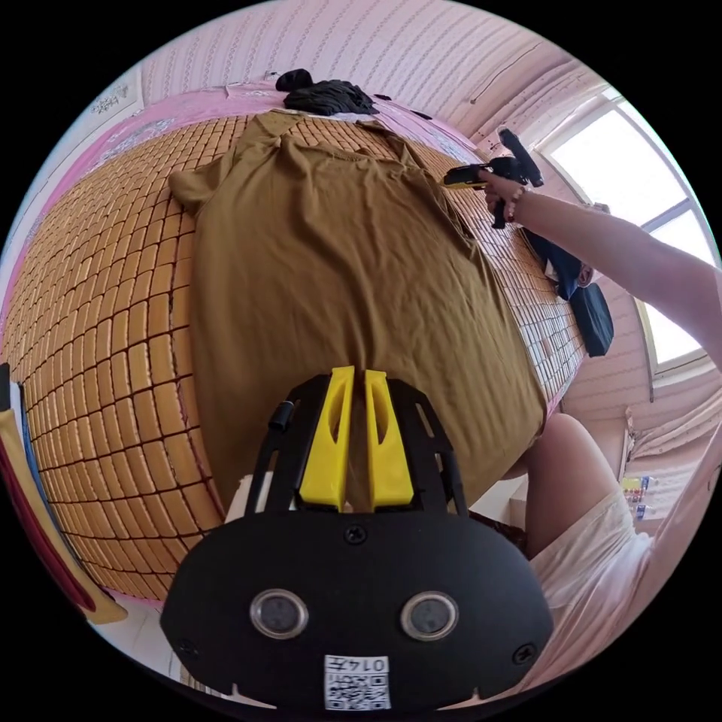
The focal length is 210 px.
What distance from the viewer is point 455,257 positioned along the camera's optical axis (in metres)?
0.33

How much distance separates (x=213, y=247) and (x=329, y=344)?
17.7 cm

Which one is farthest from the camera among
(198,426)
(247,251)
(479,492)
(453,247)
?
(453,247)

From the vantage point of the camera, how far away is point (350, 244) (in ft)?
0.80

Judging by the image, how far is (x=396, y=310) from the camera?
9.62 inches

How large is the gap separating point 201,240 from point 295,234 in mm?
114

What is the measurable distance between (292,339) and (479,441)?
26.7cm

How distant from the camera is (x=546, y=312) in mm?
465

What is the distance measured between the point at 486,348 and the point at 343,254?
0.25m

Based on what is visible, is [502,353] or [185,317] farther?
[502,353]

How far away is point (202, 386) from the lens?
0.15 m

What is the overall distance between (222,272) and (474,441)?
36.2 centimetres

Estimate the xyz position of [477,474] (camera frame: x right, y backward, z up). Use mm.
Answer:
(154, -245, -147)

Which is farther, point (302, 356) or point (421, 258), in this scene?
point (421, 258)

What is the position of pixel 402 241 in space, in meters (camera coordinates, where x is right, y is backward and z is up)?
(0.056, -0.282, 0.190)

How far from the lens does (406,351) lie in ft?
0.78

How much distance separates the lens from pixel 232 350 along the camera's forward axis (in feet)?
0.56

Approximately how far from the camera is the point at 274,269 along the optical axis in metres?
0.20

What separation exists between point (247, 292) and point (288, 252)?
0.225 ft

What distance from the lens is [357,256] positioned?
0.24 metres

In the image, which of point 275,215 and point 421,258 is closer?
point 275,215

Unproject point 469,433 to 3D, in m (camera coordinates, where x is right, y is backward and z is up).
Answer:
(0.138, -0.251, -0.087)

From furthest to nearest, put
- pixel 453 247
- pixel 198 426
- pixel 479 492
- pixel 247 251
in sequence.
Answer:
pixel 453 247
pixel 479 492
pixel 247 251
pixel 198 426
